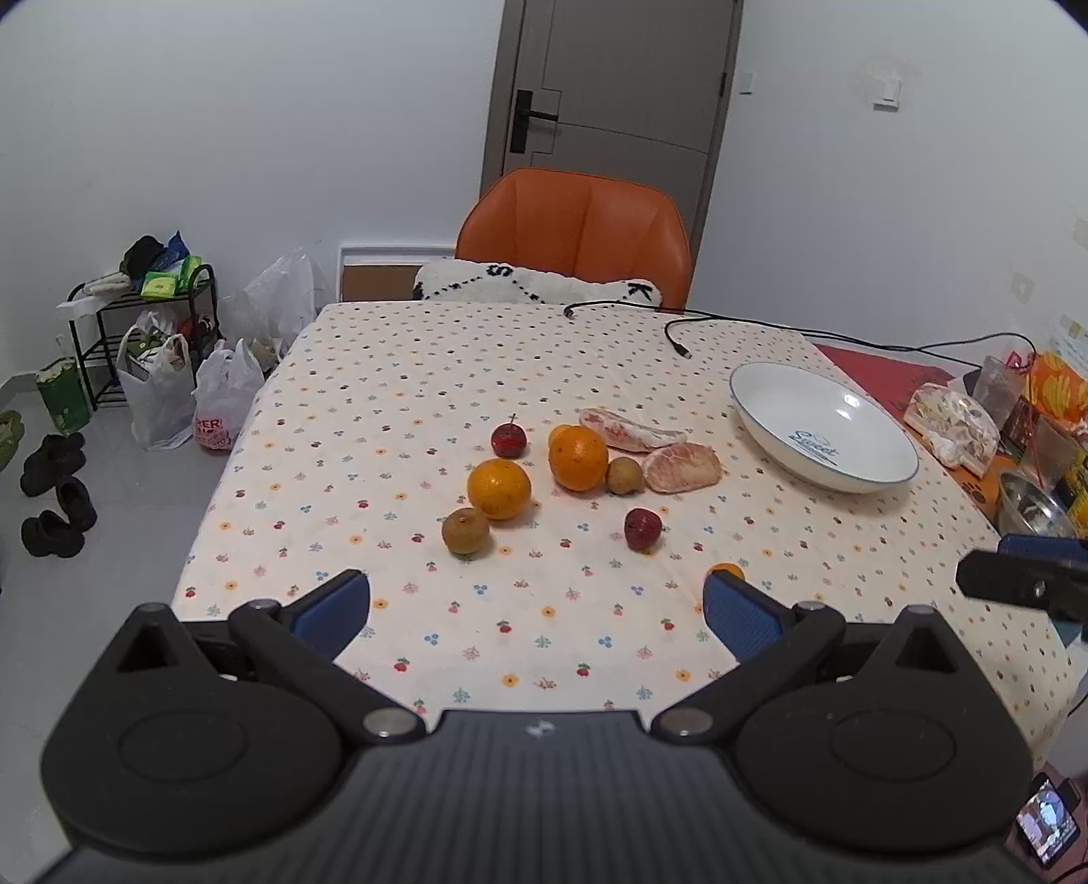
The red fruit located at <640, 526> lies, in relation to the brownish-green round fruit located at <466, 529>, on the right side of it in the image.
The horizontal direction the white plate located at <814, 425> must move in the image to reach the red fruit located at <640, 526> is left.
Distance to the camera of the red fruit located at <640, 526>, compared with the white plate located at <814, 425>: closer.
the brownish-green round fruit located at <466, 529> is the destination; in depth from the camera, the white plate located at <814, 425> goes closer
